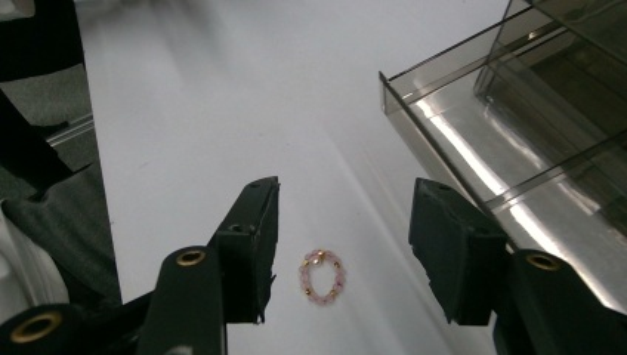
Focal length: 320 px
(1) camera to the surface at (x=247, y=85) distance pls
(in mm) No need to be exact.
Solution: 261 mm.
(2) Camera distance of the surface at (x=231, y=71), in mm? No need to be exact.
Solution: 271 mm.
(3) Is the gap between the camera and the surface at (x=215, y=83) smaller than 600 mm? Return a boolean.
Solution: True
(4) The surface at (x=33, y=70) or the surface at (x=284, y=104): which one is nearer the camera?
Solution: The surface at (x=284, y=104).
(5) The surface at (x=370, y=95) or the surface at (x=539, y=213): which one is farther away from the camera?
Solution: The surface at (x=370, y=95).
